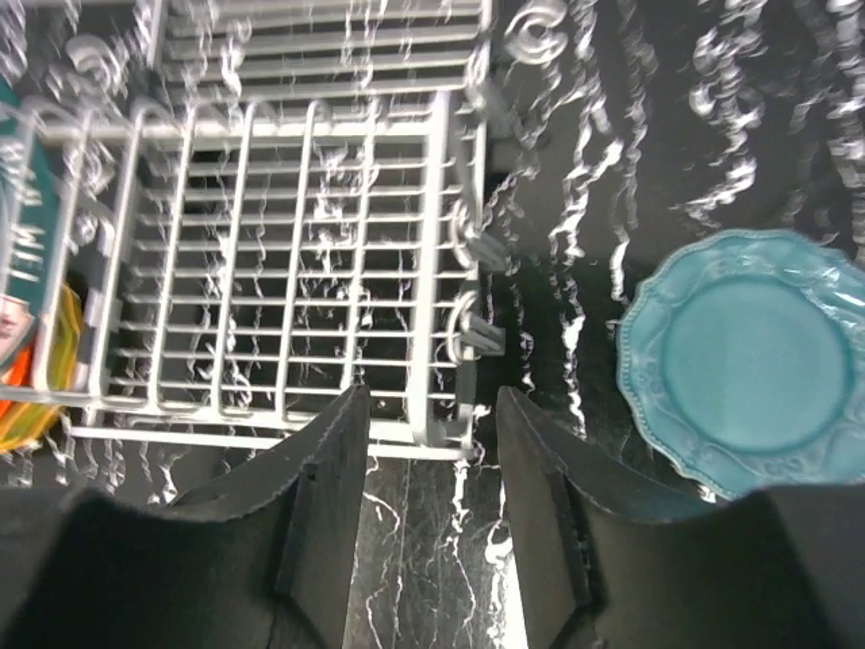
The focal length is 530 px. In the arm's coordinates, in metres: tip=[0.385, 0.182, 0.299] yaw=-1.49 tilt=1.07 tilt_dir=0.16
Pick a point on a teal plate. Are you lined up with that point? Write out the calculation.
Teal plate: at (750, 357)
Spot straight below the gripper: (489, 421)
Offset right in the image ~ 0.204 m
Offset up in the image ~ 0.047 m
Image right, in the arm's axes = (cos(yaw), sin(yaw)) = (cos(-1.49), sin(-1.49)) = (0.081, -0.997)
Image up, in the arm's axes = (-sin(yaw), cos(yaw)) = (0.997, 0.081)
Move = offset right * image right + offset up * image up = 0.204 * (0.081, -0.997) + 0.047 * (0.997, 0.081) = (0.063, -0.200) m
New position = tip + move = (0.385, 0.182) + (0.063, -0.200) = (0.448, -0.018) m
Length of the move = sqrt(0.063**2 + (-0.200)**2) = 0.210 m
Lined up (within 0.02 m)? 0.210 >= 0.02, so no
